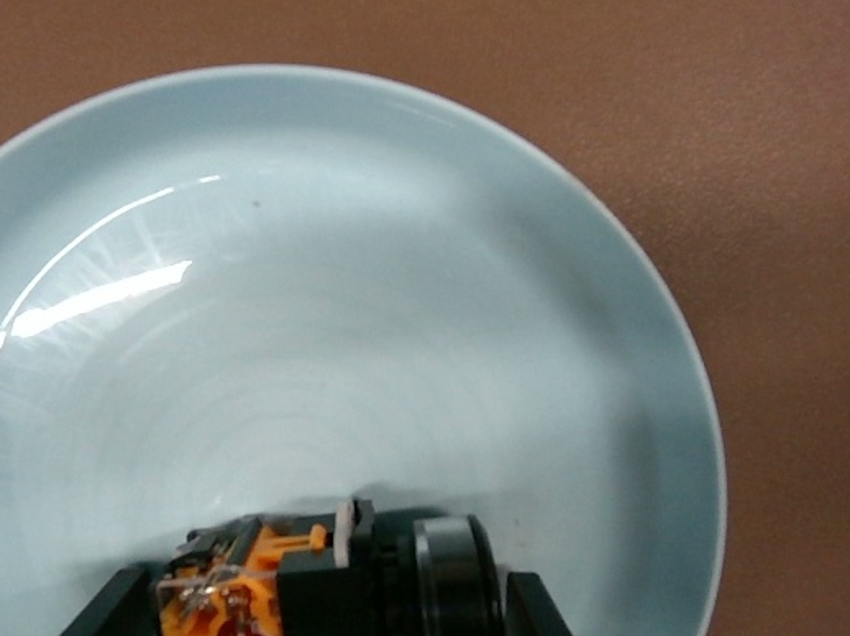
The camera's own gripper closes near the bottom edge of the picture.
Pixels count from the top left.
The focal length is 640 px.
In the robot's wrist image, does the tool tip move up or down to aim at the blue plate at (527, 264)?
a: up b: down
a: up
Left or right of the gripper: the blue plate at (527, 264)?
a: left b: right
b: right
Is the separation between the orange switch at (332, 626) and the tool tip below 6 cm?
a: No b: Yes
b: Yes
